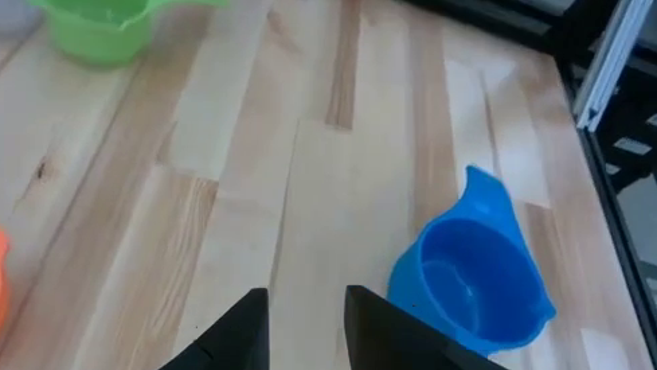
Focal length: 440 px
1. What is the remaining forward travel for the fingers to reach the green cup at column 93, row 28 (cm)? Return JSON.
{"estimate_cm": 20.8}
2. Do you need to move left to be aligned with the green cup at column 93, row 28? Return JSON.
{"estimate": true}
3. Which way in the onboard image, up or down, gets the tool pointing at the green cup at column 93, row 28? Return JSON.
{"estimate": "up"}
